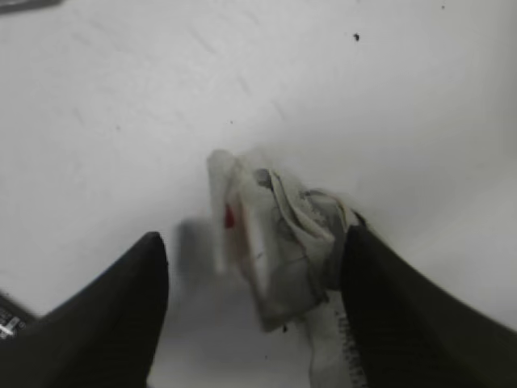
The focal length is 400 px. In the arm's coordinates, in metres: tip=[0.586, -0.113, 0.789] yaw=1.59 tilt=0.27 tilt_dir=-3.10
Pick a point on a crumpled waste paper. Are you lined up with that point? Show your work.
Crumpled waste paper: at (283, 242)
Going straight down, the gripper lands at: (257, 262)
Error right in the picture ≈ 0.008 m
Error up in the picture ≈ 0.007 m
Picture right, in the arm's axes = (cos(yaw), sin(yaw)) = (cos(1.59), sin(1.59)) = (-0.019, 1.000)
Picture up, in the arm's axes = (-sin(yaw), cos(yaw)) = (-1.000, -0.019)
Move = error right · picture right + error up · picture up = 0.008 · (-0.019, 1.000) + 0.007 · (-1.000, -0.019) = (-0.007, 0.008) m
New position = tip + move = (0.586, -0.113) + (-0.007, 0.008) = (0.579, -0.105) m
Length of the move = √((-0.007)² + 0.008²) = 0.011 m
Lined up (within 0.02 m)? 0.011 < 0.02, so yes
